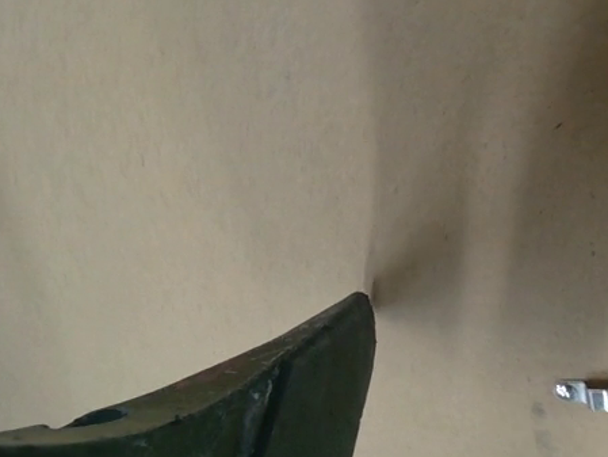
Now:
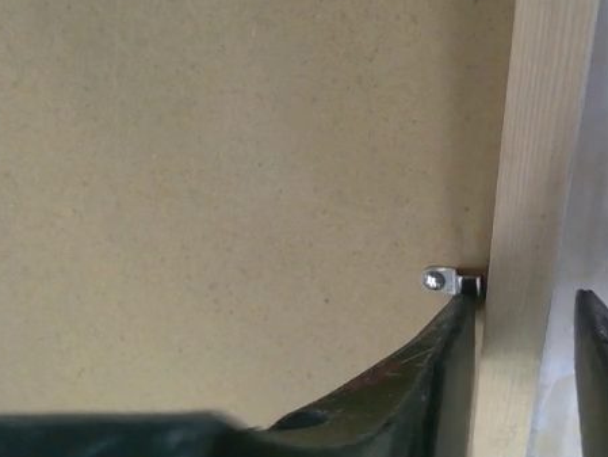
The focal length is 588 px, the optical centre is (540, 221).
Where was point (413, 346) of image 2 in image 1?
on the gripper
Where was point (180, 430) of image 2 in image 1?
on the gripper
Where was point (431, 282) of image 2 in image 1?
moved
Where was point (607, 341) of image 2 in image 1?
on the gripper
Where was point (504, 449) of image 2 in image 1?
out of view
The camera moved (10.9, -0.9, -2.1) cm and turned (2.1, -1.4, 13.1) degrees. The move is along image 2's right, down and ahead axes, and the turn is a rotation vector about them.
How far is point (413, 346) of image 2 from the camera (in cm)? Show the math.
Match in image 1: it moves with the camera, so can't triangulate
Depth ≈ 10.4 cm
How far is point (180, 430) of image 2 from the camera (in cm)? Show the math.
Match in image 1: it moves with the camera, so can't triangulate
Depth ≈ 3.3 cm
